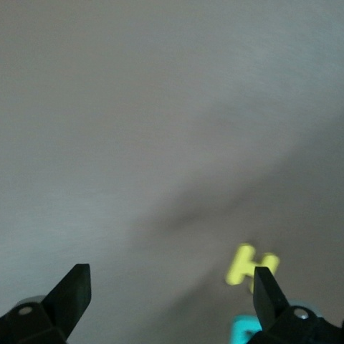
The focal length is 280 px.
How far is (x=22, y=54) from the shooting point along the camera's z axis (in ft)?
0.727

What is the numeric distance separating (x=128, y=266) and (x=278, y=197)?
0.128m

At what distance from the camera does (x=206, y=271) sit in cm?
21.2

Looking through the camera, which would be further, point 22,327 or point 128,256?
point 128,256

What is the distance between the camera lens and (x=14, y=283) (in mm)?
223

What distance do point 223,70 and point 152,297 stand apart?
183 mm

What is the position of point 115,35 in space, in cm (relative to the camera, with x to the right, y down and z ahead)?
(-4.3, -10.5, 21.7)

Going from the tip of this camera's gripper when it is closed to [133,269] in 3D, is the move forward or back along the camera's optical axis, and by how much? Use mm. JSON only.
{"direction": "forward", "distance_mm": 52}

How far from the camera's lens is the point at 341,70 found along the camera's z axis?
20.5 centimetres

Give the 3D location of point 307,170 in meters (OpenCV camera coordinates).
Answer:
(0.104, -0.001, 0.207)

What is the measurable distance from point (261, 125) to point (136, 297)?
0.164m

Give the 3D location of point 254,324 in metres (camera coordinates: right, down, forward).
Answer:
(0.063, 0.116, 0.205)

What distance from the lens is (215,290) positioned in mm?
212

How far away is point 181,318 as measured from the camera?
0.702 ft

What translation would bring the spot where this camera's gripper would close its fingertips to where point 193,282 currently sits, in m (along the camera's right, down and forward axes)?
(0.016, 0.022, 0.049)

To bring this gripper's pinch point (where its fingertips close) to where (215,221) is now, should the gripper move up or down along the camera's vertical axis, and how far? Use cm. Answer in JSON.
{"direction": "up", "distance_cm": 2.6}

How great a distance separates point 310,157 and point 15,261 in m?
0.243

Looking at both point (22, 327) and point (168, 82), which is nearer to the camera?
point (22, 327)

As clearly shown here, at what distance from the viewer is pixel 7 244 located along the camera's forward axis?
0.731 feet

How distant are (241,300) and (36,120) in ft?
0.693

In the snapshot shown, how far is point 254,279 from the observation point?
141mm

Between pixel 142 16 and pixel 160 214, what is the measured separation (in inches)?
6.03

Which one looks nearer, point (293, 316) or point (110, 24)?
point (293, 316)

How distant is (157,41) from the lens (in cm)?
21.4

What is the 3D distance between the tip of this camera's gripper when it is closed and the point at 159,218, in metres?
0.059
